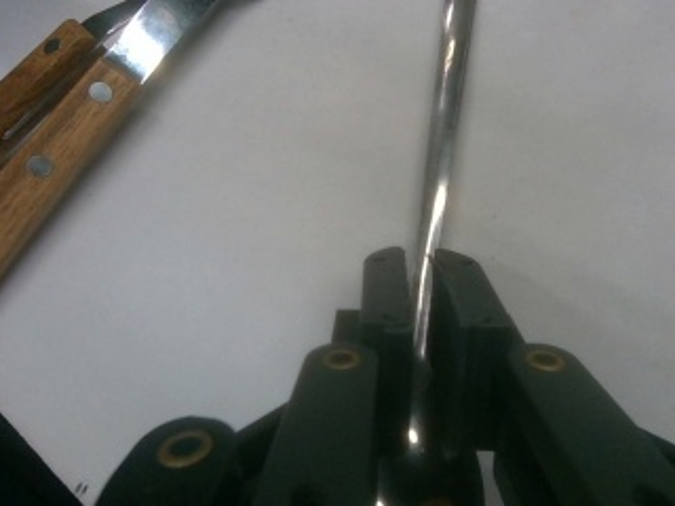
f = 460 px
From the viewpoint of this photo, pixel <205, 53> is 160 mm away.
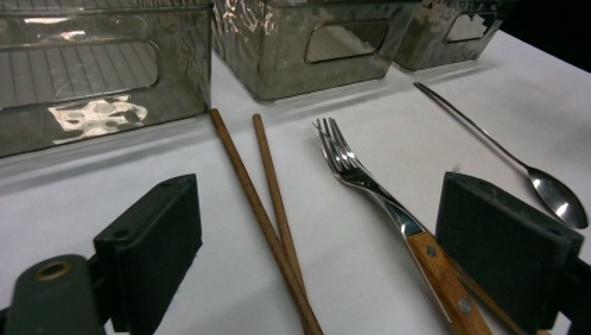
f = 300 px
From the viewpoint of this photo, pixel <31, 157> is 168 mm away.
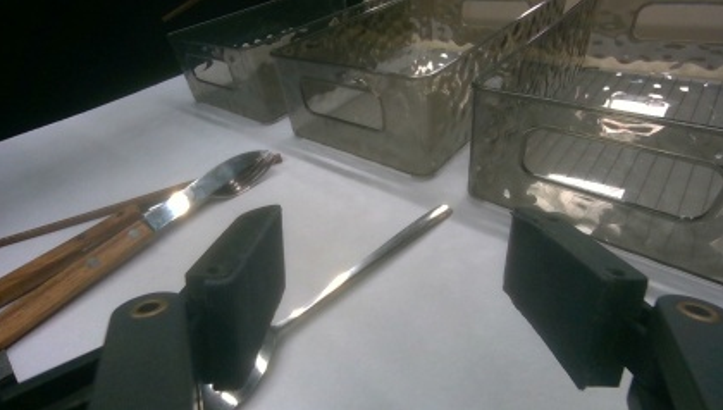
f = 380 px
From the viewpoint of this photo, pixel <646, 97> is 332 mm away.
